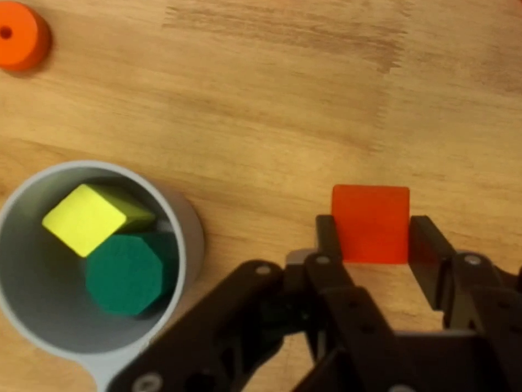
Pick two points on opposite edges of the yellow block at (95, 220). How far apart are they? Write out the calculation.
Actual size ≈ 3.7 cm
Opposite edges: (67, 246), (125, 194)
Size in the image = √((125 - 67)² + (246 - 194)²) = 78 px
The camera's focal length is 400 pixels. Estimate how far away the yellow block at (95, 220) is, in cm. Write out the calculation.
Distance = focal length · actual size / size in the image = 400 · 3.7 / 78 = 19.0 cm
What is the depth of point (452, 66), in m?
0.225
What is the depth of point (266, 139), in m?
0.229
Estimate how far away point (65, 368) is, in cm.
23.5
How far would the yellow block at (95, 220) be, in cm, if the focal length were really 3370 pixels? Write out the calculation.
Distance = focal length · actual size / size in the image = 3370 · 3.7 / 78 = 159.9 cm
